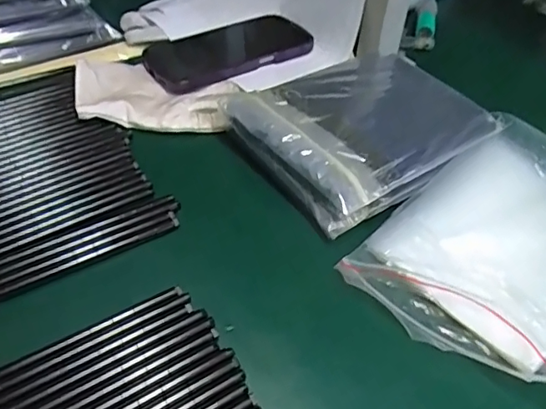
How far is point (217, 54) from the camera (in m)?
0.537
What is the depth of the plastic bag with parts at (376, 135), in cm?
44.1
